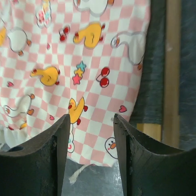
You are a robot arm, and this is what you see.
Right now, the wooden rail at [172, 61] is 10.3 centimeters from the gripper tips.
